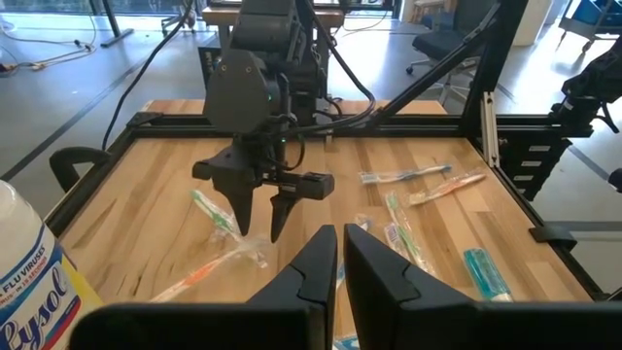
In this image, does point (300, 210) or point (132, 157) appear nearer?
point (300, 210)

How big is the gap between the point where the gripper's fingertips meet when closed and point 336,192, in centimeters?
43.2

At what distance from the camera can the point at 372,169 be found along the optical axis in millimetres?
594

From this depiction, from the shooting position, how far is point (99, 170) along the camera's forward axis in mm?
557

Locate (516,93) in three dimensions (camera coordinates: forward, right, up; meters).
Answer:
(2.729, 1.781, 0.736)

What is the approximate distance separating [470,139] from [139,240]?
0.653 metres

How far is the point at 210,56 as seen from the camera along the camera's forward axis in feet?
7.683

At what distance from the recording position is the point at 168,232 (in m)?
0.466

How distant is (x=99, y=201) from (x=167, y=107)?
12.57 inches

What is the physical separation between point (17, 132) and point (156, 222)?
2.542m

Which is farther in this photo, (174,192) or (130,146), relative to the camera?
(130,146)

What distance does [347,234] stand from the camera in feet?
0.318

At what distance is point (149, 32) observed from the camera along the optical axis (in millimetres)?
4108

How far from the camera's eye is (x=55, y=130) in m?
2.223

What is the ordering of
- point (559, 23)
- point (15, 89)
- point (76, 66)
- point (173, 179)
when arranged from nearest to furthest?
point (173, 179), point (15, 89), point (76, 66), point (559, 23)

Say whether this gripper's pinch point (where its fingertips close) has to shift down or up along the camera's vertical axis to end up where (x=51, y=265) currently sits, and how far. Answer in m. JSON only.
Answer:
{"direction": "down", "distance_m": 0.048}

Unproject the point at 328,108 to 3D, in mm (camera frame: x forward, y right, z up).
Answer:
(715, 34, 158)

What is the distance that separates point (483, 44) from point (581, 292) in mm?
428

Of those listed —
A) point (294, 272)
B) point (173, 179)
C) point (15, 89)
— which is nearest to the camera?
point (294, 272)

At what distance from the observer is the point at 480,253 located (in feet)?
1.376

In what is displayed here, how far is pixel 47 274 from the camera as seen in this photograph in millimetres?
231

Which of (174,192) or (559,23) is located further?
(559,23)

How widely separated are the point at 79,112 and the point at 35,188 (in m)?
0.934

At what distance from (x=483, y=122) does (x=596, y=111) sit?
0.848 feet

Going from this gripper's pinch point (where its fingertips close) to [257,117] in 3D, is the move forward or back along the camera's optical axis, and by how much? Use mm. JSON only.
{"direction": "forward", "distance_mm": 178}

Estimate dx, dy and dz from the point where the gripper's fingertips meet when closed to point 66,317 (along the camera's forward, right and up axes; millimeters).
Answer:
(141, -208, -93)

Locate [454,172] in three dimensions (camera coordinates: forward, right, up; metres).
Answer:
(0.588, 0.265, 0.010)
